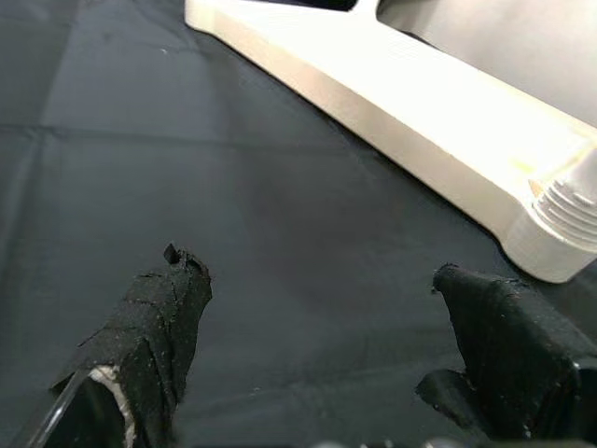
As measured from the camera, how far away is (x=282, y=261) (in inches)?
8.92

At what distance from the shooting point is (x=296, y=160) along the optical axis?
0.32m

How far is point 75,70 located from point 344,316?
31.6cm

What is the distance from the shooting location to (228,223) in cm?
24.0

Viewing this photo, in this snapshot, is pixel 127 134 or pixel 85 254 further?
pixel 127 134

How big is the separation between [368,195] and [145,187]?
0.16m

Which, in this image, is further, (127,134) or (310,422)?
(127,134)

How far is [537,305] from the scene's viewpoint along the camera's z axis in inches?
2.97

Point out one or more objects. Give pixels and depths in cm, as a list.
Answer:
- corner socket (561,248): 25.3 cm

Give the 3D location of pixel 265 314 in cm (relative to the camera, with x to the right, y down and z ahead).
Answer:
(-1.9, 4.6, 19.5)

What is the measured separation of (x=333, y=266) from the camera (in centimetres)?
23.5

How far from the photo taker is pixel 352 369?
185 mm

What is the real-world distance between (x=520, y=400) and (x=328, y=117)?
34.7 cm

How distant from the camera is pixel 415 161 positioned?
329 millimetres

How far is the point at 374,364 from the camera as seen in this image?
0.19 metres

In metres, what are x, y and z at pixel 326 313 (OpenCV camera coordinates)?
(0.014, 0.049, 0.207)

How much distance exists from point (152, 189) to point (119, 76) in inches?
6.62

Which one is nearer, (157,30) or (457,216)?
(457,216)
